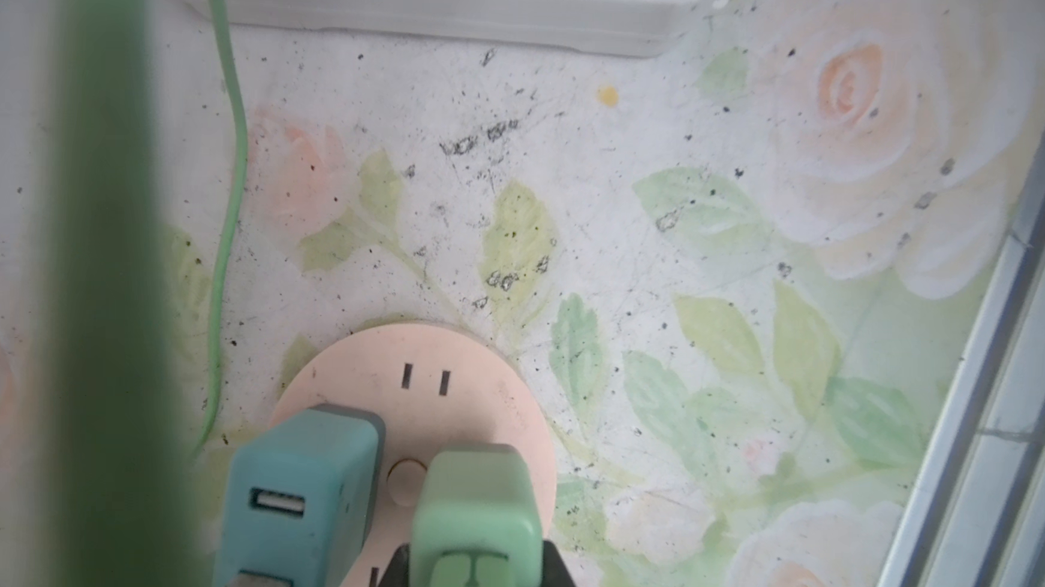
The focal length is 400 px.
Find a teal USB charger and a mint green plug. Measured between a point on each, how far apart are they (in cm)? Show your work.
Teal USB charger: at (303, 476), depth ~ 9.0 cm
Mint green plug: at (475, 541), depth ~ 7.5 cm
Offset across the image ~ 3.9 cm
Depth offset = 9.0 - 7.5 = 1.5 cm
Total distance = sqrt(offset across the image**2 + depth offset**2) = sqrt(3.9**2 + 1.5**2) = 4.2 cm
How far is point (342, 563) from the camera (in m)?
0.104
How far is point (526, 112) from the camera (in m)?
0.159
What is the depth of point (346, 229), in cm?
16.1
